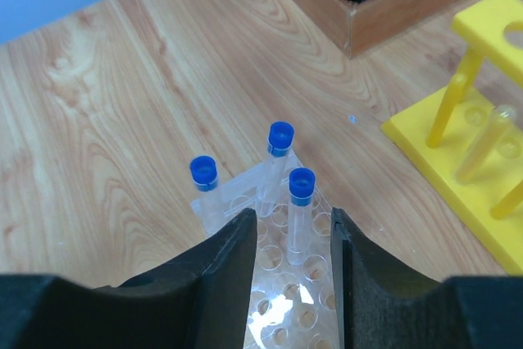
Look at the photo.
Relative to the gripper, is the yellow tube rack seen at (511, 210) on the right?
(A) Yes (B) No
=> A
is the blue cap seen at (302, 177) left or right of the yellow tube rack seen at (511, 210) in this picture?
(A) right (B) left
=> B
